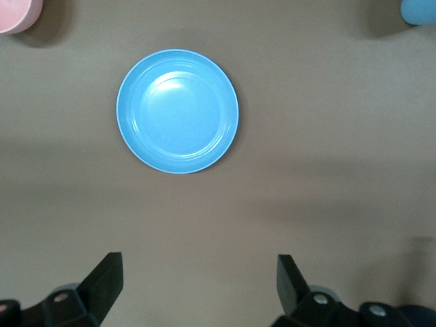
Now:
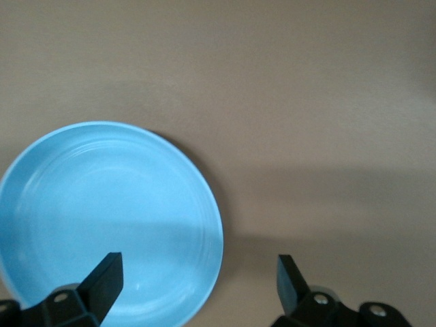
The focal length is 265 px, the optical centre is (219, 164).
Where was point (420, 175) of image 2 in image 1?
[344, 77]
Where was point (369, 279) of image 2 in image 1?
[317, 136]
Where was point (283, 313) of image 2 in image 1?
on the gripper
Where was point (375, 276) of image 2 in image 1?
[320, 134]
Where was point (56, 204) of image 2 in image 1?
[149, 96]
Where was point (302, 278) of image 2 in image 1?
on the gripper
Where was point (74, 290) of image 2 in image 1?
on the gripper
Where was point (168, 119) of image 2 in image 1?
[210, 47]
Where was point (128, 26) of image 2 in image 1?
out of view
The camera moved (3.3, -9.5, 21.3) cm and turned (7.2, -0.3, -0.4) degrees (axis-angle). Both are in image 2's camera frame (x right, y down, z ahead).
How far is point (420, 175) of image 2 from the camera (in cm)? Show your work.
Match in image 1: (344, 77)
Lens distortion: small
Without the rotation = (344, 77) rotated by (-7.2, 0.3, 0.4) degrees = (342, 113)
Shift in x = 342 - 420 = -78 px
Pixels from centre = 342 - 219 = 123 px
Depth = (focal length × move right - pixels from centre × move ahead) / shift = (265 × 3.3 - 123 × 21.3) / (-78) = (874.5 - 2619.9) / (-78) = -1745.4 / (-78) = 22.4 cm
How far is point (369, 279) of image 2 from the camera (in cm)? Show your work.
Match in image 1: (317, 136)
Lens distortion: small
Without the rotation = (317, 136) rotated by (-7.2, 0.3, 0.4) degrees = (318, 170)
Shift in y = 170 - 279 = -109 px
Pixels from centre = 170 - 164 = 6 px
Depth = (focal length × move down - pixels from centre × move ahead) / shift = (265 × (-9.5) - 6 × 21.3) / (-109) = (-2517.5 - 127.8) / (-109) = -2645.3 / (-109) = 24.3 cm
